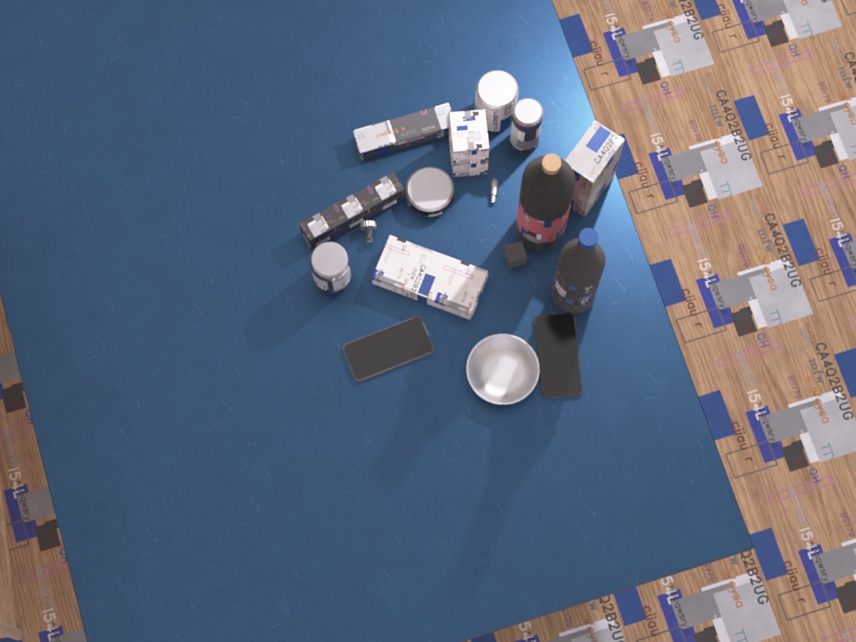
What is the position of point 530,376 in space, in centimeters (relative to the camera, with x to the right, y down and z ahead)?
(17.6, 9.5, 278.8)

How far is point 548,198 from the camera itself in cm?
263.0

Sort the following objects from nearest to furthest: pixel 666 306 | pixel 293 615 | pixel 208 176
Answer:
pixel 293 615, pixel 208 176, pixel 666 306

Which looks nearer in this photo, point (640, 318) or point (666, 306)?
point (640, 318)

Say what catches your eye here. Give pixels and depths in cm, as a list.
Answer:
- phone (558,355): 280.2 cm
- box (352,210): 283.9 cm

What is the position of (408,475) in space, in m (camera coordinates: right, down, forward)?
(-0.033, 0.263, 2.754)

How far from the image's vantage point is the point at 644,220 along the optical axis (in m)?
3.546

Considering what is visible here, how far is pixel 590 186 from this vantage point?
8.974 ft

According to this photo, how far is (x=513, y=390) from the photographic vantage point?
2.788 metres

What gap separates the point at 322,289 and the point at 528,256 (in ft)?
1.214

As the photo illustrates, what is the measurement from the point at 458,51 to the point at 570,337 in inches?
22.86

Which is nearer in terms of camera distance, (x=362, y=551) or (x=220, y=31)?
(x=362, y=551)

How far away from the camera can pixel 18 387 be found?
345.2 cm

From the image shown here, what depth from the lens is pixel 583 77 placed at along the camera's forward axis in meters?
3.642

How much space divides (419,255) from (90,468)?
67.4 centimetres

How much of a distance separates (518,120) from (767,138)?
1.007m

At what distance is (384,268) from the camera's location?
281.8 centimetres

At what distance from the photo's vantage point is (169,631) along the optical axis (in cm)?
268.4
